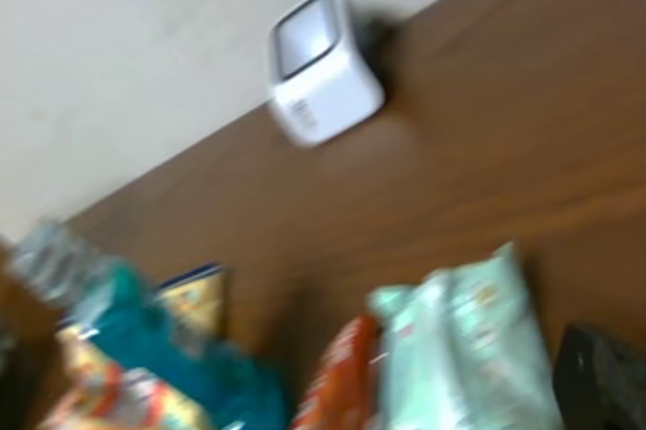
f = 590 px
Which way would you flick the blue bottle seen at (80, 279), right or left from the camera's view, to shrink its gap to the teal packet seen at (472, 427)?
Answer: Right
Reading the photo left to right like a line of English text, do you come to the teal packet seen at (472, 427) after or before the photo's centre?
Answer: After
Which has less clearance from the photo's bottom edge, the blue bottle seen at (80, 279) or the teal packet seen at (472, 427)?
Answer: The teal packet
